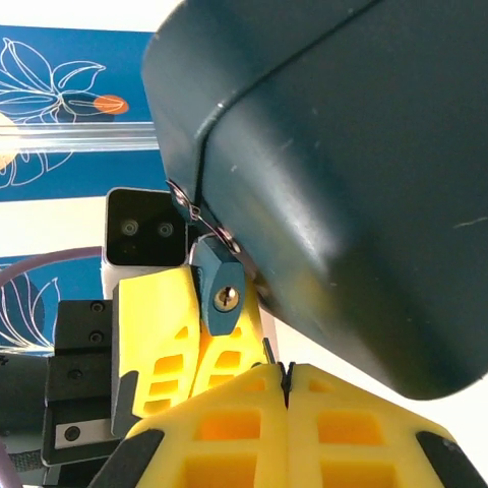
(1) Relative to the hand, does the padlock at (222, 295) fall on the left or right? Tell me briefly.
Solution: Measured against the claw, the padlock at (222, 295) lies left.
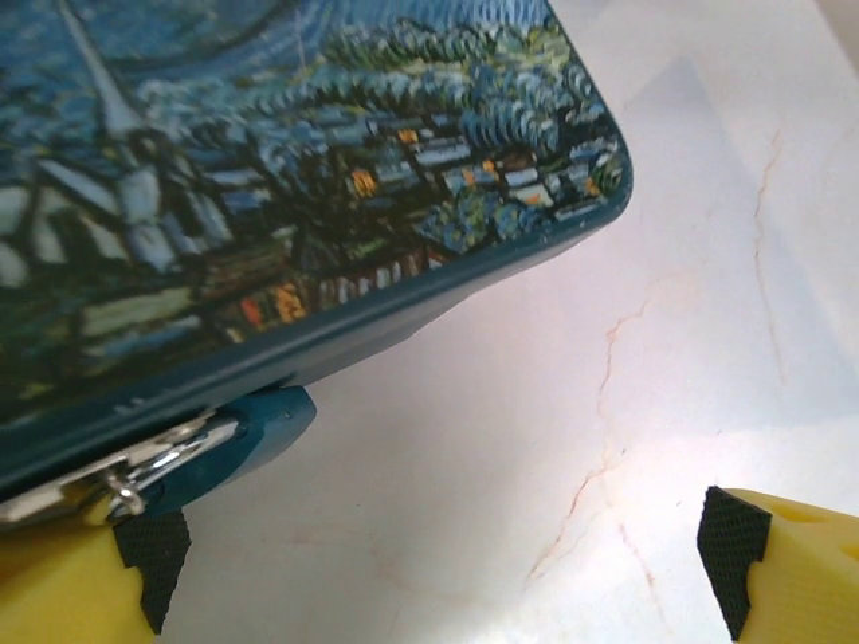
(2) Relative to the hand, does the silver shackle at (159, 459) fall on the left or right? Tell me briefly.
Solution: Measured against the claw, the silver shackle at (159, 459) lies left.
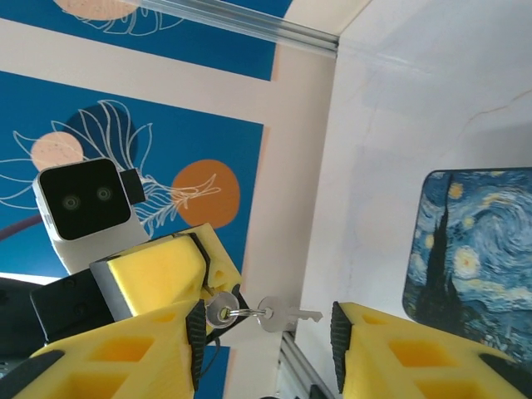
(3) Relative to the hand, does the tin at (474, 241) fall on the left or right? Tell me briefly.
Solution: Measured against the claw, the tin at (474, 241) lies right.
